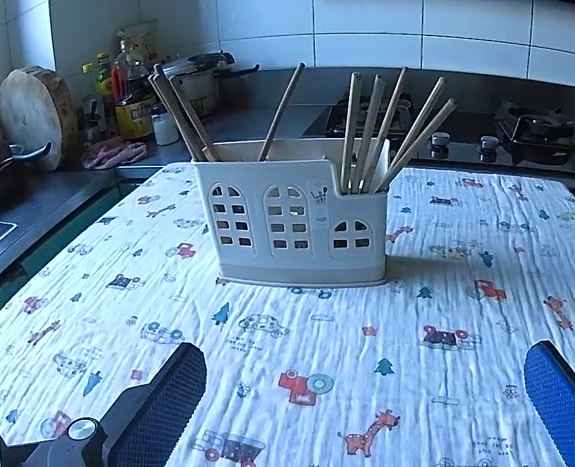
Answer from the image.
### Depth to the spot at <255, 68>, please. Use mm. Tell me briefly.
The camera is separated from the spot at <255, 68> by 1152 millimetres.

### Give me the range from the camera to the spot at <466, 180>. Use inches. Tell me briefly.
The distance between the lens and the spot at <466, 180> is 24.5 inches.

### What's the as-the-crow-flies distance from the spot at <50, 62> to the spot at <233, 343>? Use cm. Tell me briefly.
The Euclidean distance from the spot at <50, 62> to the spot at <233, 343> measures 107.0 centimetres.

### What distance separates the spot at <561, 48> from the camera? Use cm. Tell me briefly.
Looking through the camera, the spot at <561, 48> is about 88.2 centimetres away.

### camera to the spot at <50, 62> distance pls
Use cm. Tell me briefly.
The distance from the camera to the spot at <50, 62> is 95.0 centimetres.

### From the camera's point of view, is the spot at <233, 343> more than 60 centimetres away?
Nope

